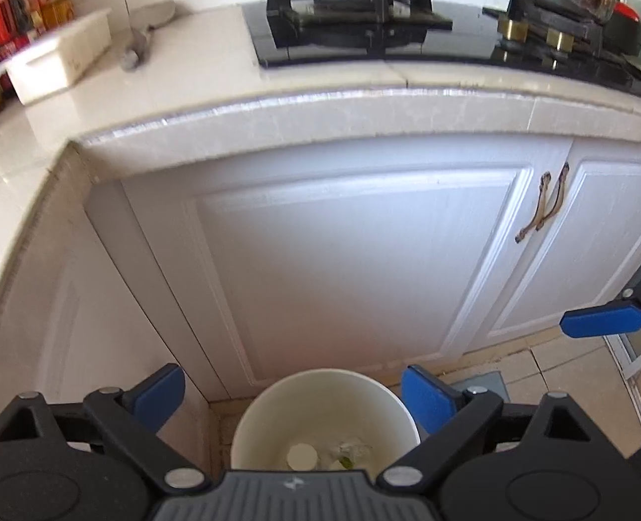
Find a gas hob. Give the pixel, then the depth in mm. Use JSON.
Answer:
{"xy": [347, 15], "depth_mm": 416}

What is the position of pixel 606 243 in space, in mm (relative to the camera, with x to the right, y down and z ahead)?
(654, -50, 661)

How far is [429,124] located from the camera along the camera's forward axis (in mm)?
328

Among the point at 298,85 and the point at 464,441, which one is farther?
the point at 298,85

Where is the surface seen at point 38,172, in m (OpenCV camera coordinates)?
(-0.218, -0.073, 0.223)

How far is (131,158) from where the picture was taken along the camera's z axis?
0.943ft

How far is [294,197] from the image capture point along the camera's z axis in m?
0.423

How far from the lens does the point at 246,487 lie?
52 mm

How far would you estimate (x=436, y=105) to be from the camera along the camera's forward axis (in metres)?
0.313

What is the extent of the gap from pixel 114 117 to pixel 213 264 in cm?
25.2

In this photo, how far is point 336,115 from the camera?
1.002 feet

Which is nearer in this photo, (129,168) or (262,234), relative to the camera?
(129,168)

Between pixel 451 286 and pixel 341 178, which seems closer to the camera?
pixel 341 178

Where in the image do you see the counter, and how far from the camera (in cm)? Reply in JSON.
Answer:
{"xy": [198, 74], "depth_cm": 32.1}

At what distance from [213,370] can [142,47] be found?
1.981ft

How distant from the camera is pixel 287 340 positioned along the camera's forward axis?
66.9 cm

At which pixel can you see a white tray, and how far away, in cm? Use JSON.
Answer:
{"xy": [58, 58], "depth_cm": 31.9}

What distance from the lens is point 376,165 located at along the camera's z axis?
1.335ft

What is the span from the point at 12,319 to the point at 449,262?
563 mm

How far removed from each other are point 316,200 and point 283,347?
0.354m
